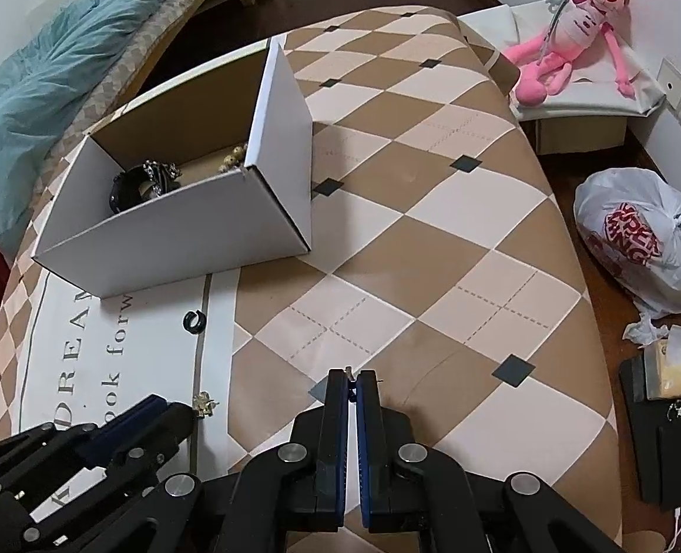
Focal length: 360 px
**Given the spot at pixel [378, 435] and the spot at pixel [385, 312], return the one farther from the camera.**
spot at pixel [385, 312]

**How far away does the spot at pixel [390, 334] sit from the point where this was shot in centimetres? Round it. Just the number.**
16

**Who's closer to the camera, the spot at pixel [556, 472] or the spot at pixel [567, 187]?**
spot at pixel [556, 472]

**Tell me if the spot at pixel [535, 79] is farther away than the spot at pixel [613, 501]. (yes/no)**
yes

